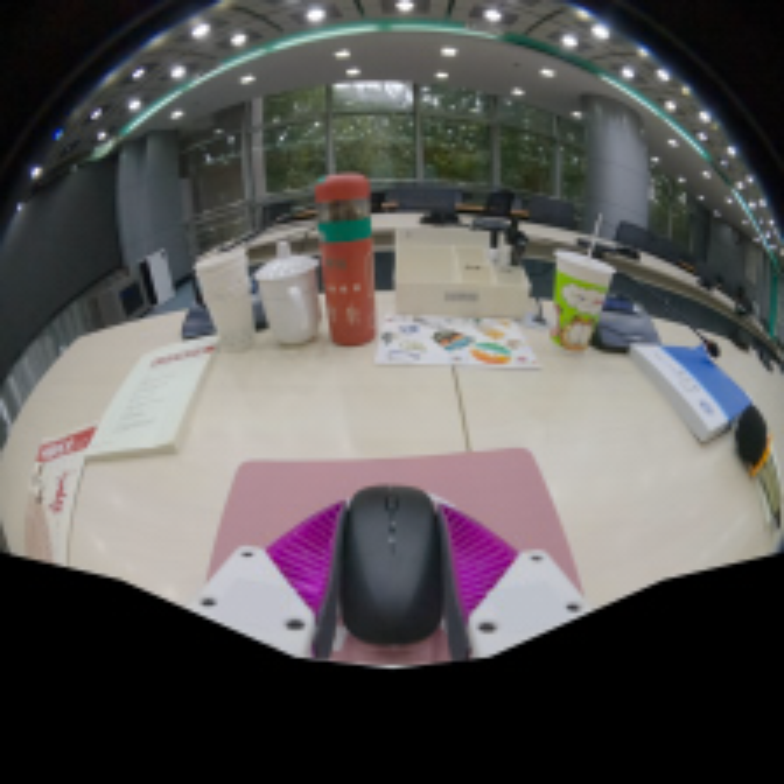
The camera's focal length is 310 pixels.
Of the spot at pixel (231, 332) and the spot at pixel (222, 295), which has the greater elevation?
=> spot at pixel (222, 295)
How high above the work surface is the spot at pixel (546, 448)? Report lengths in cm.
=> 0
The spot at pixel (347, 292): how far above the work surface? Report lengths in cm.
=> 8
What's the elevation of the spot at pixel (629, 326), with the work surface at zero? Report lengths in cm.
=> 4
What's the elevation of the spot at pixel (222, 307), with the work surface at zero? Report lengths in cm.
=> 7
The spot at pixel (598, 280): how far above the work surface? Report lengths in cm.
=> 12
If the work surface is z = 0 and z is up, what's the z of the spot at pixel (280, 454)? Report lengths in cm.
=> 0
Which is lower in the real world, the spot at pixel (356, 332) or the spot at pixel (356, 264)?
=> spot at pixel (356, 332)
